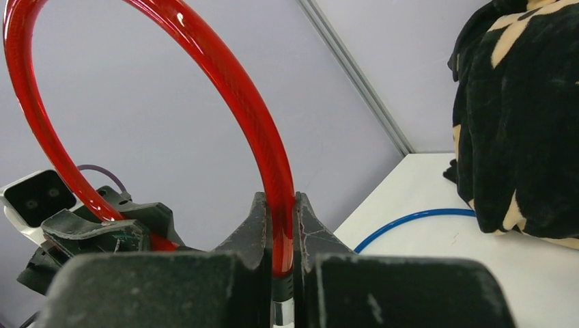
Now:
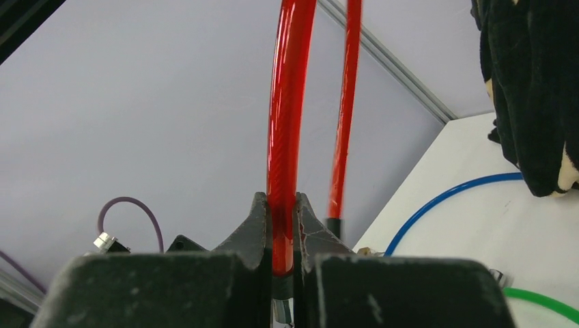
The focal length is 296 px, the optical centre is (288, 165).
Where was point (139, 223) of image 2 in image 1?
hidden
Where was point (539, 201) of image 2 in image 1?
[482, 236]
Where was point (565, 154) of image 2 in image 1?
[514, 199]
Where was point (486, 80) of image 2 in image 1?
[454, 125]
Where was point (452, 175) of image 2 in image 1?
[408, 203]
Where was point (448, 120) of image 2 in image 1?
[407, 153]
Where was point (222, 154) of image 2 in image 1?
[194, 148]
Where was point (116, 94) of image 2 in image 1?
[88, 64]
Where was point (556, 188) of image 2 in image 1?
[499, 227]
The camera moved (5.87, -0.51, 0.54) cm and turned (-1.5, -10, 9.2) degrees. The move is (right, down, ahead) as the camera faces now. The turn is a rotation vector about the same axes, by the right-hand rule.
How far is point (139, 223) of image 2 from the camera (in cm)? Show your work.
In image 1: hidden, so can't triangulate
Depth by eye ≈ 71.8 cm
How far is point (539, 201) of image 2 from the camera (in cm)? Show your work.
In image 1: (482, 236)
Lens distortion: small
With the camera's turn undone = (482, 236) rotated by (1.5, 10, -9.2) degrees = (575, 197)
Parallax in x = 575 - 539 = 36 px
Pixels from centre = 575 - 288 = 287 px
Depth = (focal length × move right - pixels from centre × move ahead) / parallax = (296 × 5.87 - 287 × 0.54) / 36 = (1737.52 - 154.98) / 36 = 1582.54 / 36 = 44.0 cm
